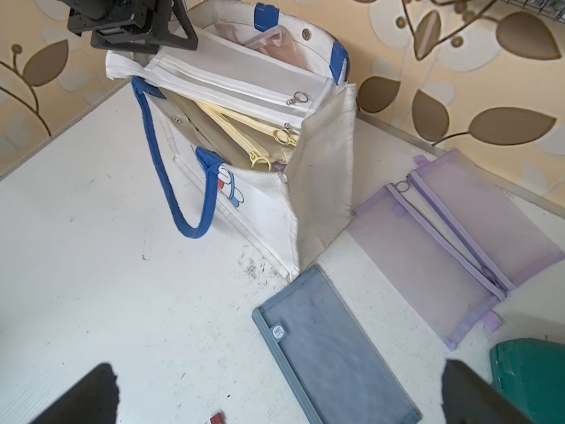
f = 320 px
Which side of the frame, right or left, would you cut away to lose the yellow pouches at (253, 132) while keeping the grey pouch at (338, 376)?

left

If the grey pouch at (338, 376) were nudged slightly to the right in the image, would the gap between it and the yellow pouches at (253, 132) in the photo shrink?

no

